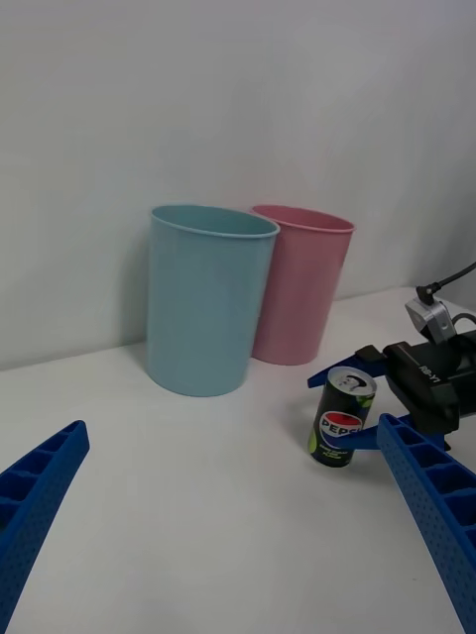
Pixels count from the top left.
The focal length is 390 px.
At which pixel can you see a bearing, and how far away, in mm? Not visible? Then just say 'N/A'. N/A
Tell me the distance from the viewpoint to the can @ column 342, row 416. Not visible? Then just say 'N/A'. approx. 392 mm
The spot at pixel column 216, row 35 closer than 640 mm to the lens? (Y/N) Y
